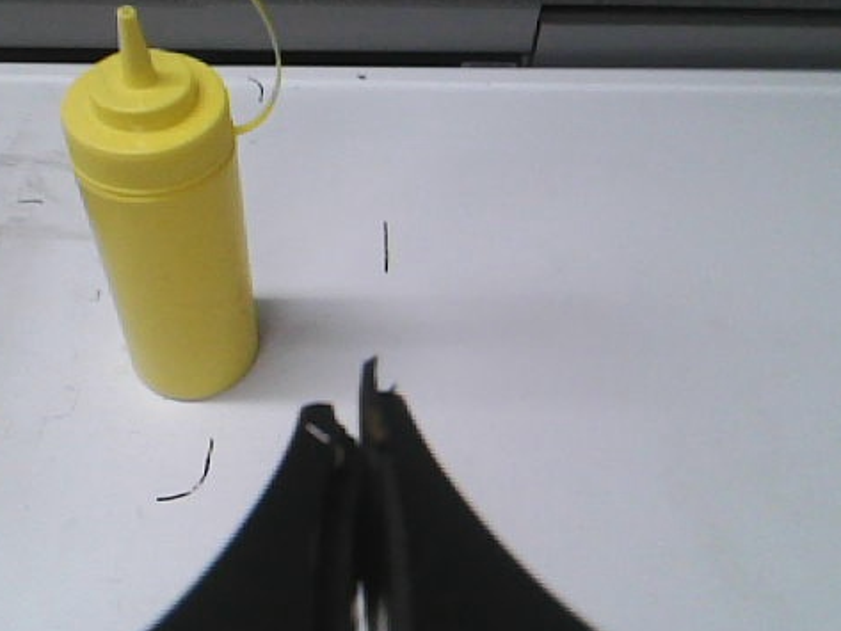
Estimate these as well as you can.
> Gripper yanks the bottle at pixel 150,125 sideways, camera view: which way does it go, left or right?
right
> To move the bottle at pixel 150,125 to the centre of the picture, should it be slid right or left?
right
